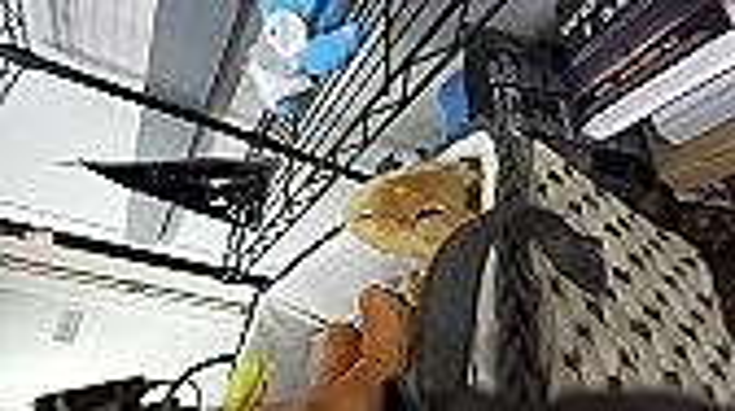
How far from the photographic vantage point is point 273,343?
42.5 centimetres
